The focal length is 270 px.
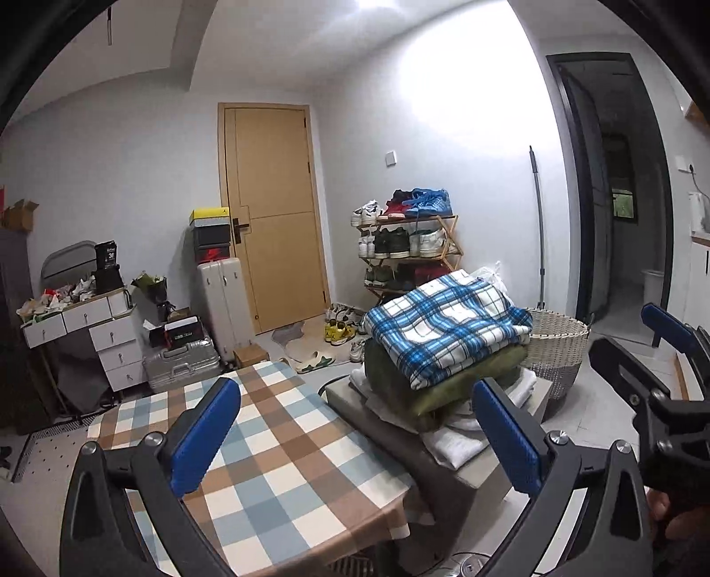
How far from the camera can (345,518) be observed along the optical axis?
313 millimetres

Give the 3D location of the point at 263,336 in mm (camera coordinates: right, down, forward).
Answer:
(-796, 251, 2196)

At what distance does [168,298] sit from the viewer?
166.5cm

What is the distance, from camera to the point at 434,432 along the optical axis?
1.378 ft

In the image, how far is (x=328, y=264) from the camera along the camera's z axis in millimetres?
2518

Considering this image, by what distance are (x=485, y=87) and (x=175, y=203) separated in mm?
2288

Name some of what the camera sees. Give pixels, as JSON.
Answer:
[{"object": "dark doorway", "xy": [621, 213]}, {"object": "checked desk", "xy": [275, 448]}, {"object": "woven basket", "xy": [557, 342]}]

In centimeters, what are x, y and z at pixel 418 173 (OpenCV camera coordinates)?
(41.4, -92.0, 171.3)

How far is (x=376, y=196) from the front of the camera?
203.0cm

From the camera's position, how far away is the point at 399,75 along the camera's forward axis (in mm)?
1543

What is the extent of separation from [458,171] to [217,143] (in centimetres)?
186.6

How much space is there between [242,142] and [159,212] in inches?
35.76

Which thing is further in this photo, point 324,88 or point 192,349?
point 324,88

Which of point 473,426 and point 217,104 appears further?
point 217,104

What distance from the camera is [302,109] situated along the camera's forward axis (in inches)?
84.57

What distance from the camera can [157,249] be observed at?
158.0 cm

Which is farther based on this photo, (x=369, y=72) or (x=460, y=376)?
(x=369, y=72)

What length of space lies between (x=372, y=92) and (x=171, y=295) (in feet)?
7.380
